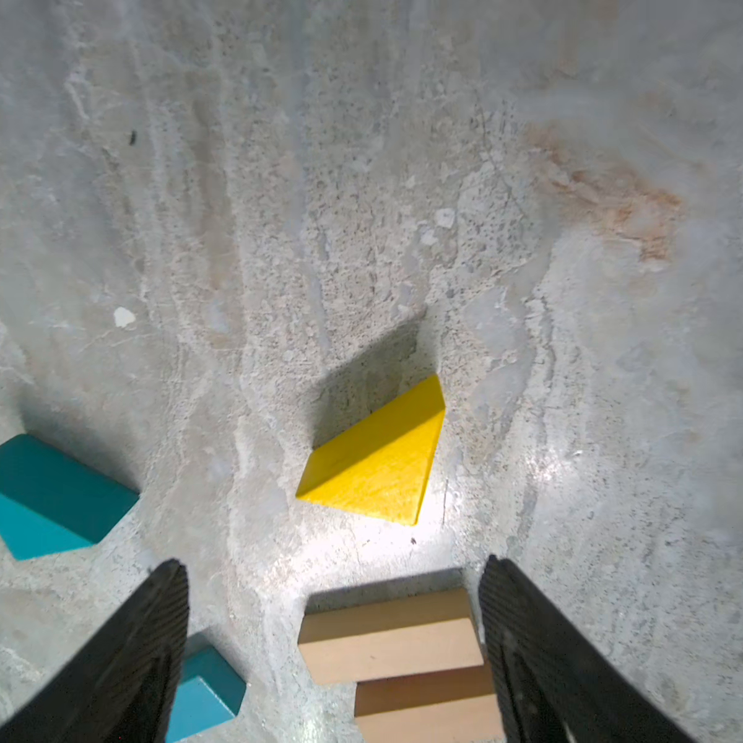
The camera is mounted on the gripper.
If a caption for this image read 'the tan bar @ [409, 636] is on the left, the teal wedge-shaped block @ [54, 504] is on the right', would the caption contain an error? yes
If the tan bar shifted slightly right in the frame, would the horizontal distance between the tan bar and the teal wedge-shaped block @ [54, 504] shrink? no
